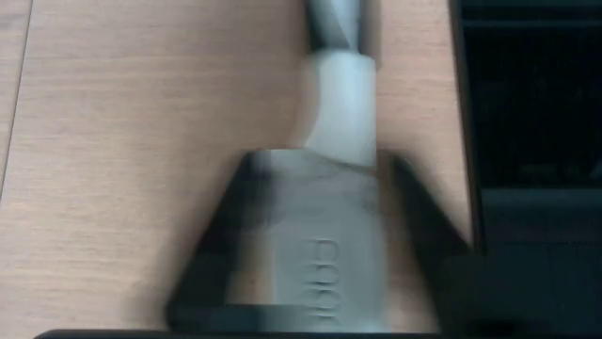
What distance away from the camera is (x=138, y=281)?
143 millimetres

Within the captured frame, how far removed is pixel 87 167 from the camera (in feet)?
0.481

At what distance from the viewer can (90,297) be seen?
0.142 m

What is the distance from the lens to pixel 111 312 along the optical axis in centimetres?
14.2

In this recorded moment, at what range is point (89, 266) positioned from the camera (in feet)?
0.469

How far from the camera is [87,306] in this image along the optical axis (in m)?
0.142

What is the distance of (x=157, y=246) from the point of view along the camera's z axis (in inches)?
5.62

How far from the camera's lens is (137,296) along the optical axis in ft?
0.468

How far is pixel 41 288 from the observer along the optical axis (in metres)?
0.142
